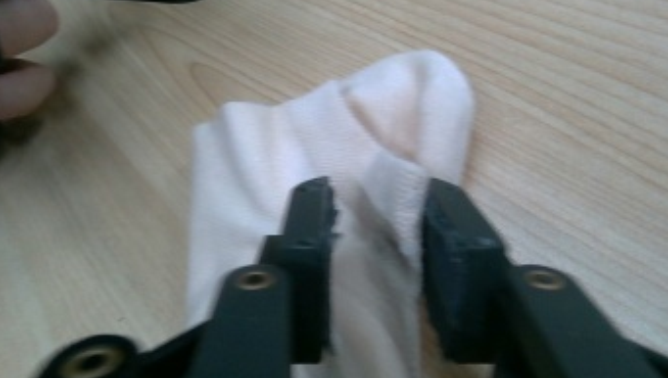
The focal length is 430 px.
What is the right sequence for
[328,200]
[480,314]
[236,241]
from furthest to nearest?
[236,241]
[328,200]
[480,314]

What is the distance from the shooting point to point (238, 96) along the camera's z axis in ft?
0.553

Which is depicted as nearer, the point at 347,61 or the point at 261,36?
the point at 347,61

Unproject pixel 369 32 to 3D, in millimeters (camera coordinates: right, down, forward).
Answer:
(14, -61, 164)

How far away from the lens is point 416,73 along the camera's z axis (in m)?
0.123

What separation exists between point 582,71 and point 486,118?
3.3 centimetres

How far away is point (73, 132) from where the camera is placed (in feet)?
0.619

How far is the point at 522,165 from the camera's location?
121 millimetres

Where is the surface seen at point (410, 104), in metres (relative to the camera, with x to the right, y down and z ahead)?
(0.021, -0.023, 0.116)

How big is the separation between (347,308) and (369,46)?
0.107 meters

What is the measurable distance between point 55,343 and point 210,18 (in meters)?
0.148

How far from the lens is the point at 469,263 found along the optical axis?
0.070 metres

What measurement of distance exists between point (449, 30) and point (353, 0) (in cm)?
4.5

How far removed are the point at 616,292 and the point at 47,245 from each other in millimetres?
185

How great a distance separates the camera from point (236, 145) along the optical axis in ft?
0.410

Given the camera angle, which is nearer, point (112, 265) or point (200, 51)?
point (112, 265)

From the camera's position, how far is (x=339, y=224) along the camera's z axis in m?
0.099

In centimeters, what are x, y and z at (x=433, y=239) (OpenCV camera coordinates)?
(1.9, 1.0, 8.3)

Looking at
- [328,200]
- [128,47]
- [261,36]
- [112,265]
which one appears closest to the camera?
[328,200]

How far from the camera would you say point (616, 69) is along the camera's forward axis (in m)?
0.126

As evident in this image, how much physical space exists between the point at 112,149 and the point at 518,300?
0.167 m

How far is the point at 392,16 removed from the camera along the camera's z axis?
0.165m
